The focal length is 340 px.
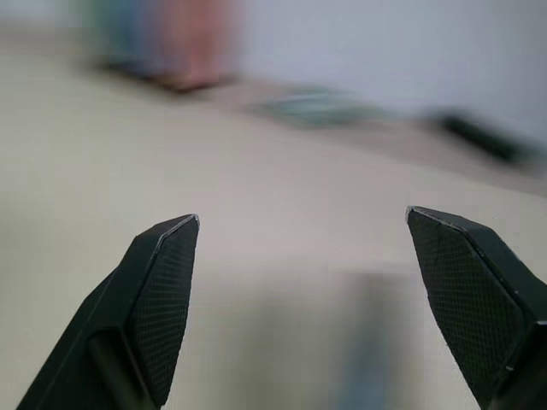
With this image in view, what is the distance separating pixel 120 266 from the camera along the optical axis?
0.068 meters

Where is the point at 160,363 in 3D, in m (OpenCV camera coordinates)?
(-0.023, 0.033, 0.070)

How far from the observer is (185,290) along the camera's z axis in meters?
0.089

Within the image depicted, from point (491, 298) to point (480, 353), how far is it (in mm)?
13

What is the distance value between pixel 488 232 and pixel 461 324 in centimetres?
2.1

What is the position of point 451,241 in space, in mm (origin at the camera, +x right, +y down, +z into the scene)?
(42, 8, 78)

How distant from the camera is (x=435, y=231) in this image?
8.5 centimetres

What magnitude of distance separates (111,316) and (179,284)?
0.026 meters

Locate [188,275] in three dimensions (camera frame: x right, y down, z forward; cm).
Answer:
(-2.2, 2.0, 9.3)

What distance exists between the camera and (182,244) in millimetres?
88

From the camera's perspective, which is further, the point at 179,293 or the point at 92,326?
the point at 179,293

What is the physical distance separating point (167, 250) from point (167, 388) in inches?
1.20

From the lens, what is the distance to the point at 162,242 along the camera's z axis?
7.5cm

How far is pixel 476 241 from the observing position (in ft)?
0.233

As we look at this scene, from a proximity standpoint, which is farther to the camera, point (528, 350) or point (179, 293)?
point (179, 293)

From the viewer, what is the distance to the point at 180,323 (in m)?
0.084

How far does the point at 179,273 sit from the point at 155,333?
0.061 ft

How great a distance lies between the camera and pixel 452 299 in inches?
3.07

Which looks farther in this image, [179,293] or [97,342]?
[179,293]

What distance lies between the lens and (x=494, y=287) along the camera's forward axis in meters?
0.064

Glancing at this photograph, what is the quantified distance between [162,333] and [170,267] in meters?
0.014
